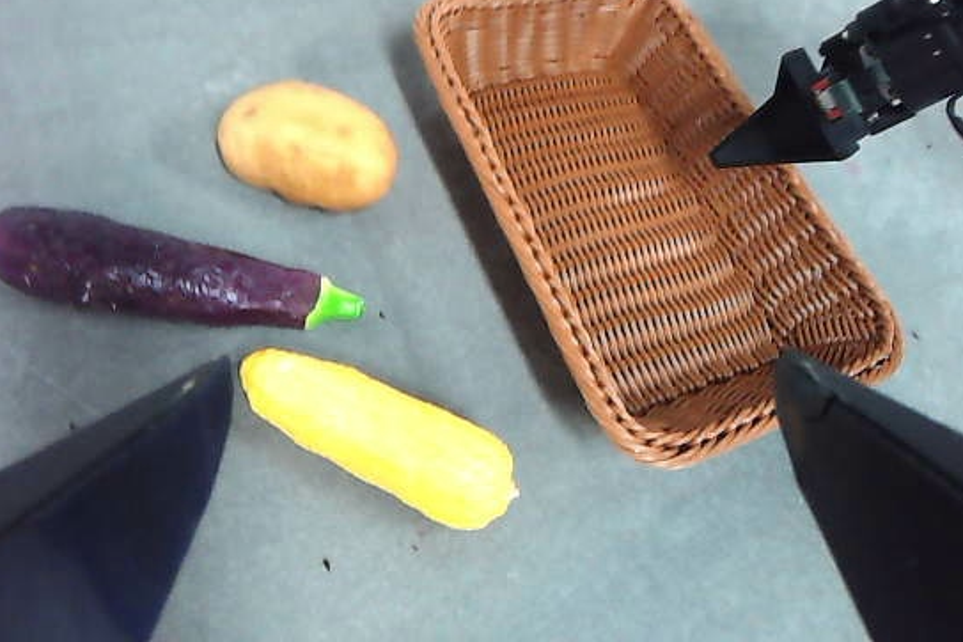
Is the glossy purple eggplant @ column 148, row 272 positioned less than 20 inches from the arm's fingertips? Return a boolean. true
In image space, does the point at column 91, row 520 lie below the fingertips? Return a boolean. true
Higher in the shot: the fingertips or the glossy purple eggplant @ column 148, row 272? the glossy purple eggplant @ column 148, row 272
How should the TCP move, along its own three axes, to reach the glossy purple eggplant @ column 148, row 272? 6.4 inches to the left, then 3.1 inches down, then 8.6 inches forward
